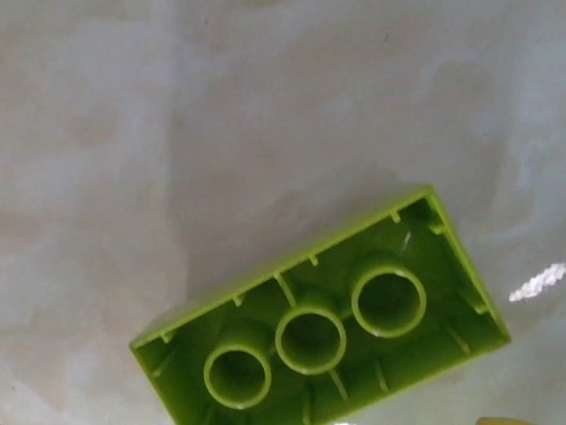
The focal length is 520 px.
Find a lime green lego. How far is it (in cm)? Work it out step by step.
Position in the image: (379, 306)
Edges: (169, 411), (469, 261)
Apparent size = √((469 - 169)² + (411 - 261)²) = 335 px
Real size ≈ 6.3 cm
Depth = focal length × real size / apparent size = 520 × 6.3 / 335 = 9.8 cm
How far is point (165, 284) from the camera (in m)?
0.121
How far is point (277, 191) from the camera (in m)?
0.114
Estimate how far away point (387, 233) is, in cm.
10.2
